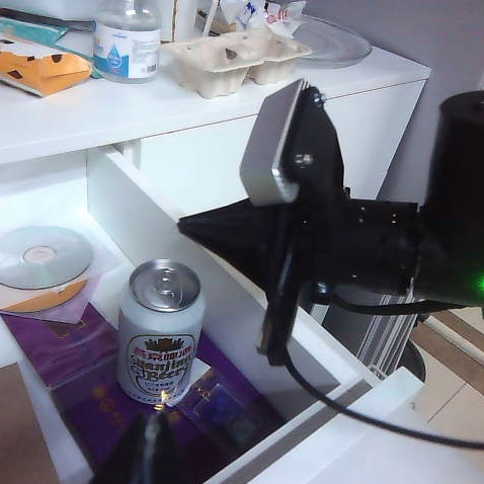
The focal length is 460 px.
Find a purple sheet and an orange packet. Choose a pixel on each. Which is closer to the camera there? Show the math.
Purple sheet: at (61, 349), depth ≈ 43.5 cm
Orange packet: at (15, 61), depth ≈ 50.6 cm
Comparison: 43.5 < 50.6
Closer to the camera: purple sheet
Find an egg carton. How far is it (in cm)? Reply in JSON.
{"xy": [234, 57], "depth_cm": 61.5}
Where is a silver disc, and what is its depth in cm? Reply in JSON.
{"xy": [38, 256], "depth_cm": 54.0}
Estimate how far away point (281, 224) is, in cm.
26.8
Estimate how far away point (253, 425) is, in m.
0.382
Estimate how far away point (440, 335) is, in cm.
151.6
